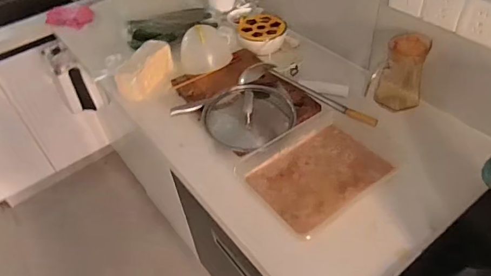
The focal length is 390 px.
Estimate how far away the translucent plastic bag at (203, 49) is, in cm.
112.5
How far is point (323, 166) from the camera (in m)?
0.83
